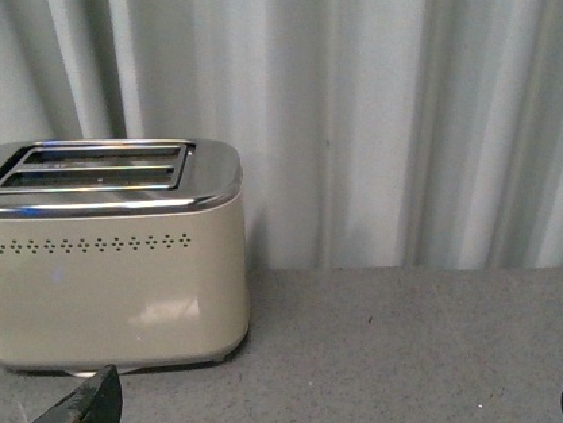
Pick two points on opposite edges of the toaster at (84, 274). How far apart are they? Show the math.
Actual span ≈ 22.1 cm
Endpoints: (80, 141), (87, 371)
Span in pixels = √((87 − 80)² + (371 − 141)²) = 230 px
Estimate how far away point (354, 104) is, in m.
0.614
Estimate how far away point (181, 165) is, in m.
0.482
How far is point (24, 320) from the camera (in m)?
0.467
